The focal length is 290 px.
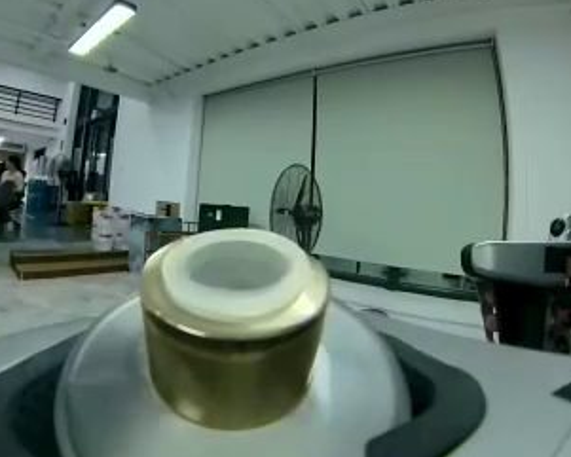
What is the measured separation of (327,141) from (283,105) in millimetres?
731

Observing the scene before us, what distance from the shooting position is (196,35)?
2623 millimetres

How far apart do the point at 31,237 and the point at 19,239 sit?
21.2cm

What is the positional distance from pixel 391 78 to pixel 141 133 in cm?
400.9

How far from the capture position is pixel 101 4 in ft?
6.045

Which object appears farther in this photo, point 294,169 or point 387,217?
point 387,217

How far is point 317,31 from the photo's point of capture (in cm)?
256.7

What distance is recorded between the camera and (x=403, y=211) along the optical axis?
2715mm

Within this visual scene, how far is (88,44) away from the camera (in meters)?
2.017

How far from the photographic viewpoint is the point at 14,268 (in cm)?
263.4

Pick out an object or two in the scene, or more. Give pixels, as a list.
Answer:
- container [234,393]

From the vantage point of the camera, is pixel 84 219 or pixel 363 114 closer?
pixel 363 114

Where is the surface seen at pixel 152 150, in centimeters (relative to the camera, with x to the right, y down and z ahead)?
(-215.0, -123.7, 421.8)

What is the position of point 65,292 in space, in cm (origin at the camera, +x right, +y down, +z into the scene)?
(-226.0, 78.6, 251.1)

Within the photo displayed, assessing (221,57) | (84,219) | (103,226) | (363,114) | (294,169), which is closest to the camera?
(294,169)

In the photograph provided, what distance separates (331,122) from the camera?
9.718ft

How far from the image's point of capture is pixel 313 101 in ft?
9.922

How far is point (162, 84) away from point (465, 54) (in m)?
4.113
